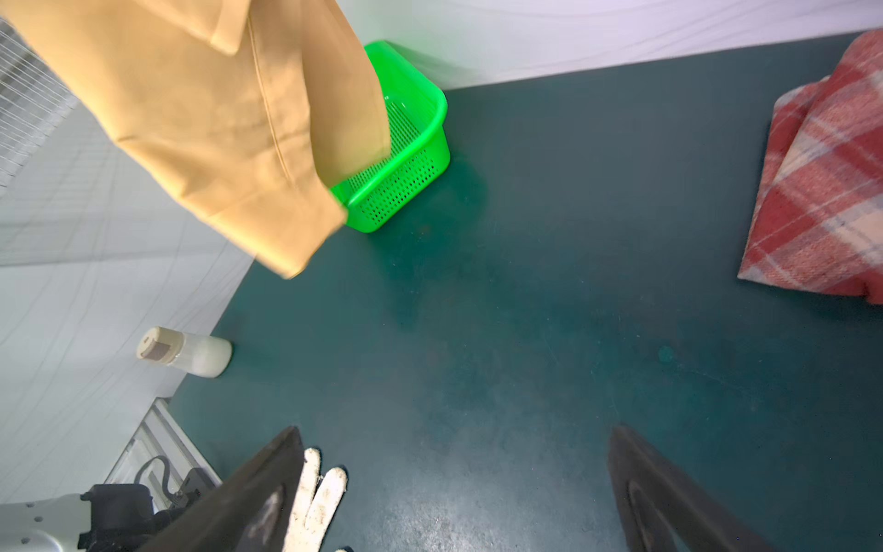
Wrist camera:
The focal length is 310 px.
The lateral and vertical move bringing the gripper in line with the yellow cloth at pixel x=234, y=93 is 15.4 cm left and 9.2 cm up.
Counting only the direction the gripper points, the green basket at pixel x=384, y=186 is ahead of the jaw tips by 40.9 cm.
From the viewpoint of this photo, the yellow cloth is 22.4 cm away.
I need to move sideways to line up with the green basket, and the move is 9.6 cm left.
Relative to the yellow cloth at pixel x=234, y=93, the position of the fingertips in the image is lower.
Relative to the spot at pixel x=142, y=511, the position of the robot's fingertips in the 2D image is higher.
